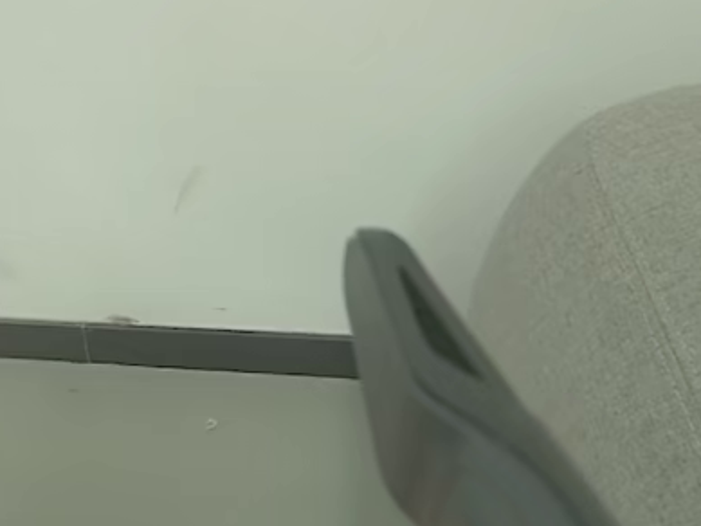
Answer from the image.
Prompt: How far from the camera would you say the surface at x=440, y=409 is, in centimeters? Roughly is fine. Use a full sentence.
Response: The image puts the surface at x=440, y=409 at a depth of 8 cm.

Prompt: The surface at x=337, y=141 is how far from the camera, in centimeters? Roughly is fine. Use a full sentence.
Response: In this image, the depth of the surface at x=337, y=141 is roughly 64 cm.

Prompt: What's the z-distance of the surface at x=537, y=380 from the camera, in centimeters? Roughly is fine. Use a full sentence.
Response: The depth of the surface at x=537, y=380 is 41 cm.

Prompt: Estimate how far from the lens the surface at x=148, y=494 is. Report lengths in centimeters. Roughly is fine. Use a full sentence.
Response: Relative to the camera, the surface at x=148, y=494 sits at a depth of 68 cm.

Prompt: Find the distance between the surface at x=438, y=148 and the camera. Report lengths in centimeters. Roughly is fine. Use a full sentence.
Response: The camera's distance to the surface at x=438, y=148 comes out to 64 cm.

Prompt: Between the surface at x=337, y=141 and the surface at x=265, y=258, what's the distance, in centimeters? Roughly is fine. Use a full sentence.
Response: A straight line from the surface at x=337, y=141 to the surface at x=265, y=258 would be 12 cm long.

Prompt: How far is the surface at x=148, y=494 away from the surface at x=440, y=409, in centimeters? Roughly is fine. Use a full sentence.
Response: The direct distance between the surface at x=148, y=494 and the surface at x=440, y=409 works out to 64 cm.

